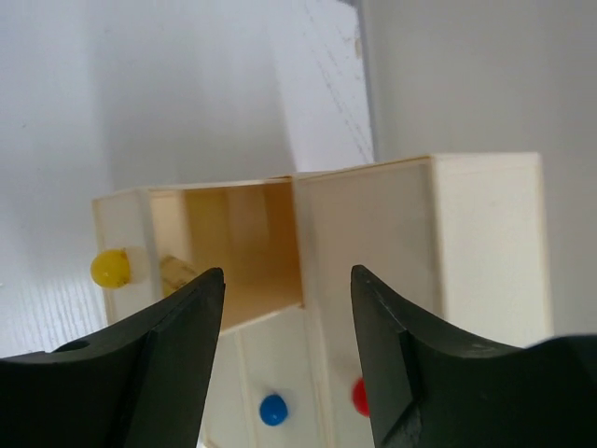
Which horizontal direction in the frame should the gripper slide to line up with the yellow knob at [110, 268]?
left
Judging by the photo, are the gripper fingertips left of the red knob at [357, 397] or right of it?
left
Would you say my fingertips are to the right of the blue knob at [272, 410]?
yep
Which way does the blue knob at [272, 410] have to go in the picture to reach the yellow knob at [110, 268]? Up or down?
up
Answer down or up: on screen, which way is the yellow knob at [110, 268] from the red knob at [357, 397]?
up
